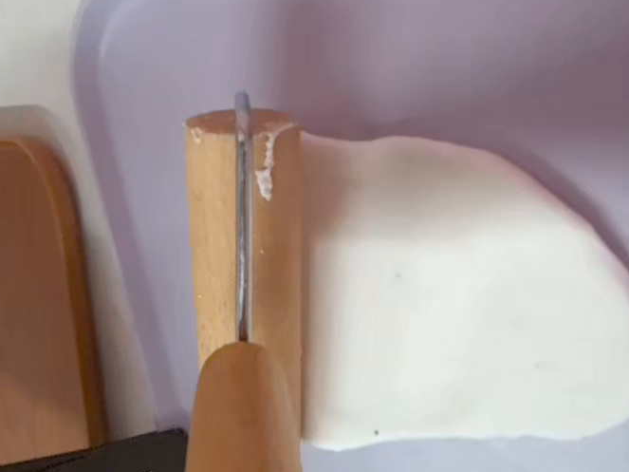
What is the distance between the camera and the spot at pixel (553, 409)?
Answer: 167 mm
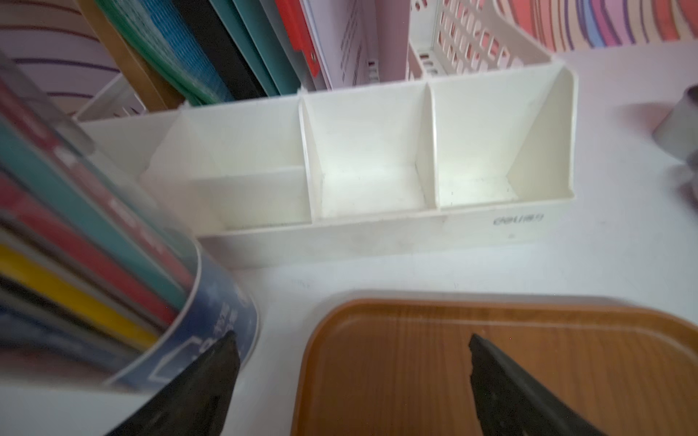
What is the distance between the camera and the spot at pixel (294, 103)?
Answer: 153 mm
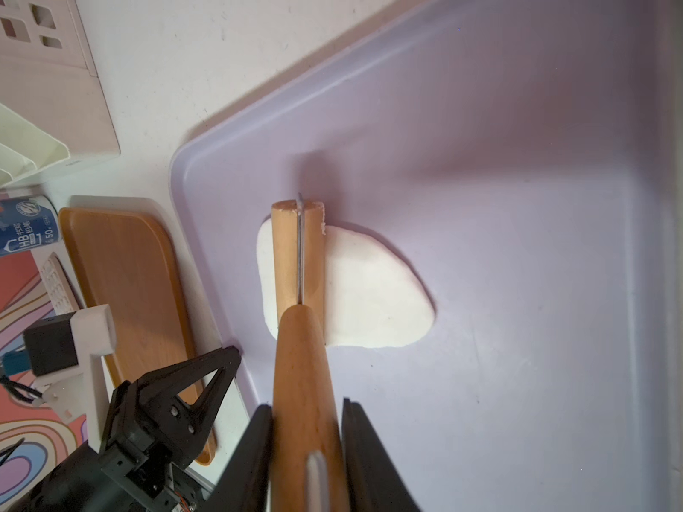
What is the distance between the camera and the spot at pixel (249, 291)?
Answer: 238 mm
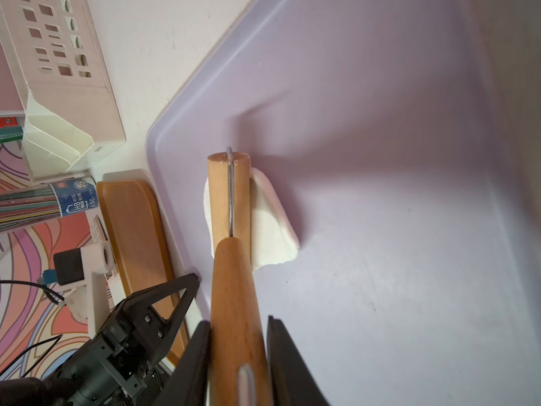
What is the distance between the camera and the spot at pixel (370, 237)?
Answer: 143 mm
